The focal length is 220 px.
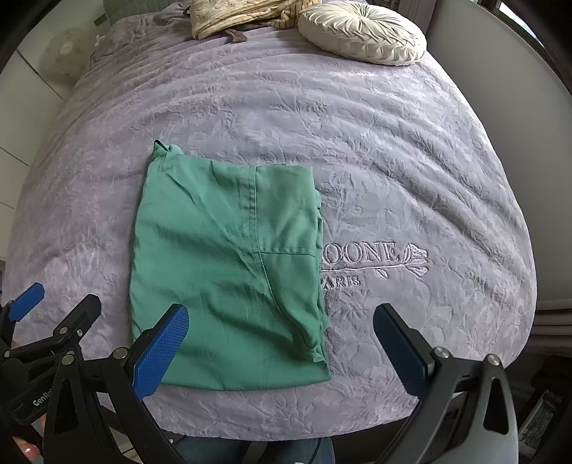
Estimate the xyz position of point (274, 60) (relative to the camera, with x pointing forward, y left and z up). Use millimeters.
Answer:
(385, 14, 429)

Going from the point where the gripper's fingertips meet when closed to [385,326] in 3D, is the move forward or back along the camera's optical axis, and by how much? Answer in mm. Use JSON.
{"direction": "back", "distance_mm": 35}

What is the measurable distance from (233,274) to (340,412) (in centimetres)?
22.5

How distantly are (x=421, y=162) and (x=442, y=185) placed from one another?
53 mm

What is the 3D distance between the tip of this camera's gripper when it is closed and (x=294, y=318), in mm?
95

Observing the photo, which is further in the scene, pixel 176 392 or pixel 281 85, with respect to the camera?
pixel 281 85

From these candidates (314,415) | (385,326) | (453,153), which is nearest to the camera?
(385,326)

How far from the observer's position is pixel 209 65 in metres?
0.400

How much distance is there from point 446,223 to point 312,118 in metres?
0.278

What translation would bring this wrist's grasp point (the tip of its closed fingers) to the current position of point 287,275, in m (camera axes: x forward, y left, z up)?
(0.104, -0.007, 0.001)

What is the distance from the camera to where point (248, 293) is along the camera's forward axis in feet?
0.759

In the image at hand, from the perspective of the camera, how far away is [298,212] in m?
0.257

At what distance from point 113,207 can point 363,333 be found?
448 millimetres

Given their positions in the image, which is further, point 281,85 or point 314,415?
point 281,85

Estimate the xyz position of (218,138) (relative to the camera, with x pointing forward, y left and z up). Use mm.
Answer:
(321, 100, 170)

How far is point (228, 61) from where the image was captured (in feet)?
1.305

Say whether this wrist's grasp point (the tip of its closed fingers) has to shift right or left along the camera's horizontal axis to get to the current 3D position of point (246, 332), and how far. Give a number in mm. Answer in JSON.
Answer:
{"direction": "left", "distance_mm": 37}

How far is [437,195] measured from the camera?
0.284 m

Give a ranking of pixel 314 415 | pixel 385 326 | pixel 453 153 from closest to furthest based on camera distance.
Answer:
pixel 385 326, pixel 314 415, pixel 453 153

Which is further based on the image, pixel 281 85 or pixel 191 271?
pixel 281 85

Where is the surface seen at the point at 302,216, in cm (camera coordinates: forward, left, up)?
(25.7, -2.7, 3.0)

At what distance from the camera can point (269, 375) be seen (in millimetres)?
208

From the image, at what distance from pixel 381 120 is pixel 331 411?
0.460 meters

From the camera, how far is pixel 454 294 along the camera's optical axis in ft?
0.784

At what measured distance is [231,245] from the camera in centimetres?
24.6

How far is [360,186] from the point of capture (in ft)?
0.977

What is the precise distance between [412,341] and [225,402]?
0.255 m
